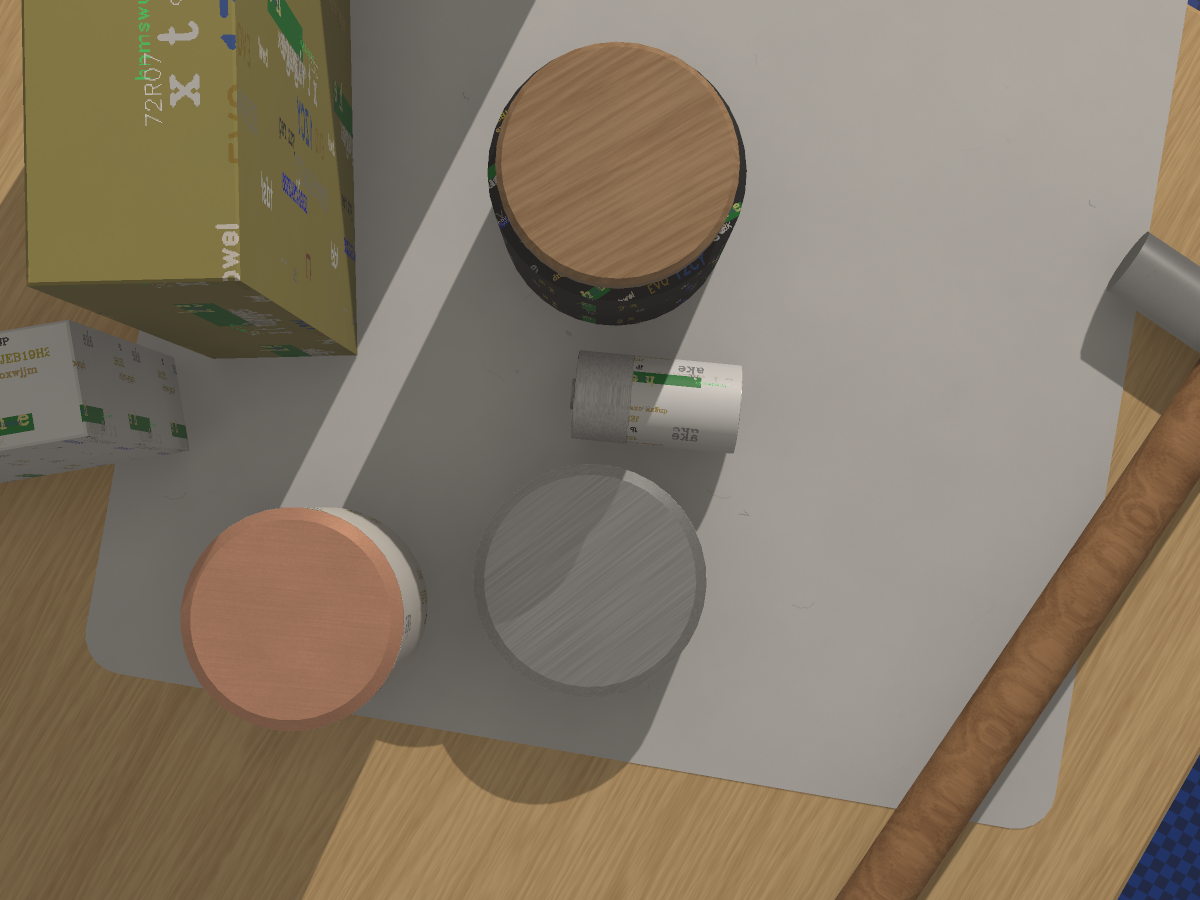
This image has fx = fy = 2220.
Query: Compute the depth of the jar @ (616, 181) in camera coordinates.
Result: Roughly 28.3 inches.
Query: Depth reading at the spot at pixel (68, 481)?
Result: Roughly 33.1 inches.
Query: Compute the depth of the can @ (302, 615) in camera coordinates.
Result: Roughly 28.7 inches.
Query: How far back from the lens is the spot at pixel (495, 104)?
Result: Roughly 33.2 inches.
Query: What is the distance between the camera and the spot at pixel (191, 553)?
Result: Roughly 33.0 inches.
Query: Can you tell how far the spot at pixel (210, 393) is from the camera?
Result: Roughly 33.1 inches.
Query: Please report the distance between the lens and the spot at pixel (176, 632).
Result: Roughly 33.0 inches.
